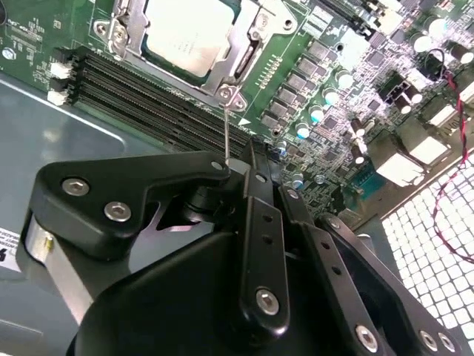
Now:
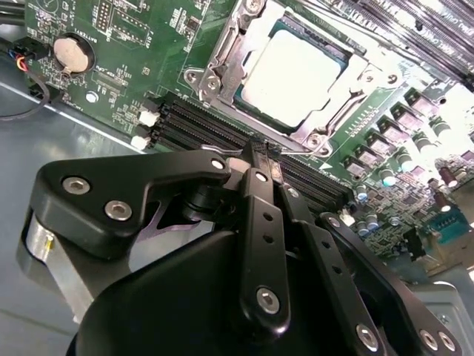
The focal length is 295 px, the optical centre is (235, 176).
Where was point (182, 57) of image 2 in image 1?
[89, 8]
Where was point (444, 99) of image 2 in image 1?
[340, 46]
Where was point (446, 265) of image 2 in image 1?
[365, 218]
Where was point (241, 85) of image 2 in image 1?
[146, 35]
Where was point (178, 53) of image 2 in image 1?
[84, 5]
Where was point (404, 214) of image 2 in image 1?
[328, 172]
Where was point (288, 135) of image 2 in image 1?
[199, 87]
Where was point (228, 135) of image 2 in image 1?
[144, 90]
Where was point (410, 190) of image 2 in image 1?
[328, 145]
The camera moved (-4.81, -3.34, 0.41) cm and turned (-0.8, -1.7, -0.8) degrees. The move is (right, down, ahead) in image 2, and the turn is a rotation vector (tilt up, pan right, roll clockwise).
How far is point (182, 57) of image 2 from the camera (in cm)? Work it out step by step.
Match in image 1: (89, 8)
Lens distortion: small
With the camera's turn undone = (89, 8) rotated by (0.8, 1.7, 0.8) degrees = (101, 3)
Disparity in x = 101 - 182 = -81 px
Pixels from centre = 101 - 235 = -134 px
Depth = (focal length · move right - pixels from centre · move ahead) / disparity = (295 · (-4.81) - (-134) · 0.41) / (-81) = (-1418.95 - (-54.94)) / (-81) = -1364.01 / (-81) = 16.8 cm
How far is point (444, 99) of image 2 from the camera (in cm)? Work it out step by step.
Match in image 1: (340, 46)
Lens distortion: small
With the camera's turn undone = (340, 46) rotated by (0.8, 1.7, 0.8) degrees = (353, 41)
Disparity in x = 353 - 444 = -91 px
Pixels from centre = 353 - 235 = 118 px
Depth = (focal length · move right - pixels from centre · move ahead) / disparity = (295 · (-4.81) - 118 · 0.41) / (-91) = (-1418.95 - 48.38) / (-91) = -1467.33 / (-91) = 16.1 cm
